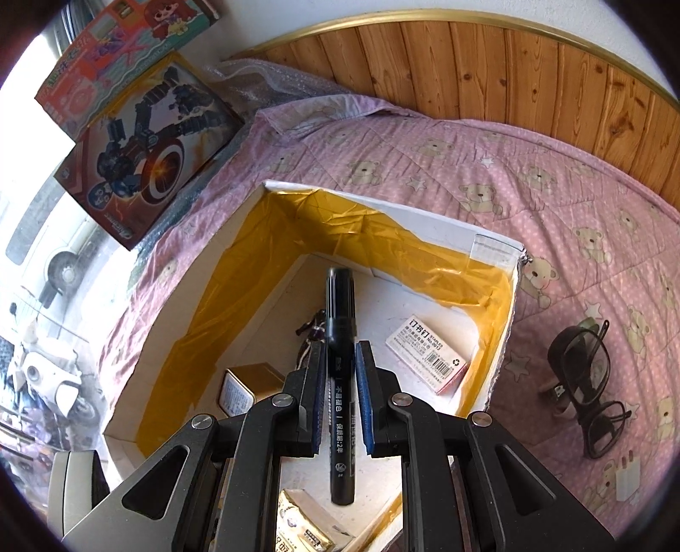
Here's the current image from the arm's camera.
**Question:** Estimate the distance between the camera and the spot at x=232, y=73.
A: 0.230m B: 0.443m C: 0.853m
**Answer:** B

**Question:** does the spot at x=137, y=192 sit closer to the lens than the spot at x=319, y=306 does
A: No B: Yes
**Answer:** A

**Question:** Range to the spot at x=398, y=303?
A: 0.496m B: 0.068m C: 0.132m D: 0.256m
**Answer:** D

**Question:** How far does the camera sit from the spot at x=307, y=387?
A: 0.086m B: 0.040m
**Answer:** A

